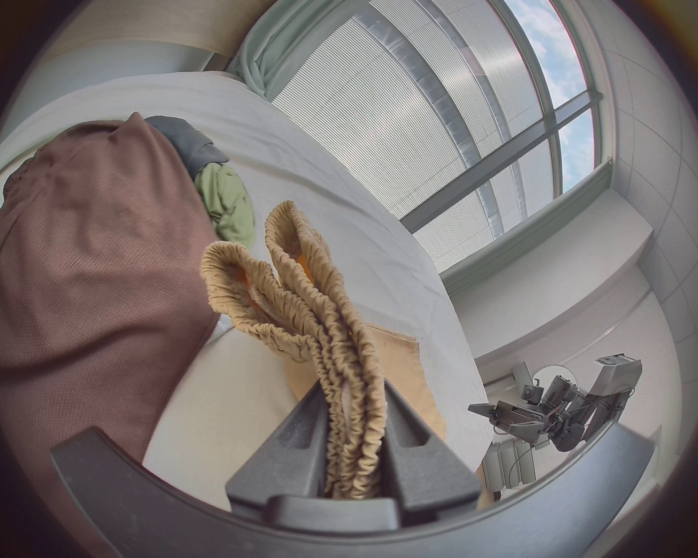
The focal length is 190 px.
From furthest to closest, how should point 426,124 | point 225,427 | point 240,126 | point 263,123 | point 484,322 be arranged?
point 484,322 → point 426,124 → point 263,123 → point 240,126 → point 225,427

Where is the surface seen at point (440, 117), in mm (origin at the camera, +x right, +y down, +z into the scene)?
(581, -1019, 884)

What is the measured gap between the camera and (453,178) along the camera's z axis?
1.229 meters

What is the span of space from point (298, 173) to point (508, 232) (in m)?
1.950

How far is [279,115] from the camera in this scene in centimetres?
66.5

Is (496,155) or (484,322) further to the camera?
(484,322)

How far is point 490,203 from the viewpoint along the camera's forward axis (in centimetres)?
130.4

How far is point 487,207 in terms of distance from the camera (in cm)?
133.5

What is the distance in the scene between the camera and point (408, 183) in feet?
4.103

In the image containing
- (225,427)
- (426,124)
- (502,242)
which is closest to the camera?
(225,427)

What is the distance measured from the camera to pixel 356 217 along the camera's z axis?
611 mm

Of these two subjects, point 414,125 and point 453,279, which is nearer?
point 414,125

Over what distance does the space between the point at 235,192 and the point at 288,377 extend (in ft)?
0.775

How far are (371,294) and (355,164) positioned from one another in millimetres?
1038

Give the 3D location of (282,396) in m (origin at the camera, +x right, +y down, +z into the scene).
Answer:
(-0.069, 0.124, 0.172)

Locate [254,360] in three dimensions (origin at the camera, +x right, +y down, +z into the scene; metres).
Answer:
(-0.096, 0.084, 0.172)

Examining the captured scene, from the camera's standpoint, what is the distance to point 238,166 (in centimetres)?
29.3

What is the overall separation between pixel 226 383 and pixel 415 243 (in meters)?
1.394

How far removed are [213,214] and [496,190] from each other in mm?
1834

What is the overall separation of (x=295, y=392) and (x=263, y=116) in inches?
32.67

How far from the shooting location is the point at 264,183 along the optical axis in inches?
12.97

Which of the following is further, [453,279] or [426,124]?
[453,279]

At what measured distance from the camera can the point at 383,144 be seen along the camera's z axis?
101.4cm
